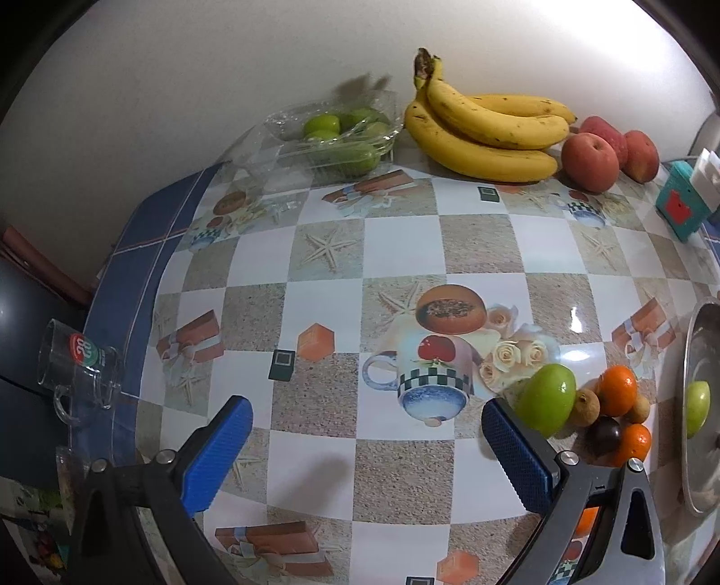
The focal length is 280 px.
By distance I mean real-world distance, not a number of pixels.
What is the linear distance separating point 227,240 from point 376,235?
0.541 feet

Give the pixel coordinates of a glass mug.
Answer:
(77, 360)

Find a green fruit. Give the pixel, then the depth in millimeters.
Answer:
(547,400), 132 millimeters

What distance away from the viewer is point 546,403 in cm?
13.1

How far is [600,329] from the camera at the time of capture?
164 millimetres

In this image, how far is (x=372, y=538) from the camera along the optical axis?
0.143m

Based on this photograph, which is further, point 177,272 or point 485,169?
point 177,272

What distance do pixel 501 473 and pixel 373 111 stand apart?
0.376 metres

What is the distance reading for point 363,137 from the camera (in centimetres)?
22.9

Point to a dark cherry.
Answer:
(605,434)

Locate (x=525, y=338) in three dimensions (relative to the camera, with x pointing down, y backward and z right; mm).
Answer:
(15, -177, 117)

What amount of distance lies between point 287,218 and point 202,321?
133mm

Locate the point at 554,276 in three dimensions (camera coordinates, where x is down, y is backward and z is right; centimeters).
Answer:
(-3.3, -18.8, 15.7)

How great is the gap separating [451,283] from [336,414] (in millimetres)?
129

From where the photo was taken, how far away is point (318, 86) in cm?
27.0

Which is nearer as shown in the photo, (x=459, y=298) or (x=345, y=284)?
(x=459, y=298)

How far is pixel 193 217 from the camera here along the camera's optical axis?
12.39 inches

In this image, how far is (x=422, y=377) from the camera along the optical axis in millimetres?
182

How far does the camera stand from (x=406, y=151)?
0.918 ft

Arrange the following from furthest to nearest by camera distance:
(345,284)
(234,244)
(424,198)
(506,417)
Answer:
1. (234,244)
2. (424,198)
3. (345,284)
4. (506,417)
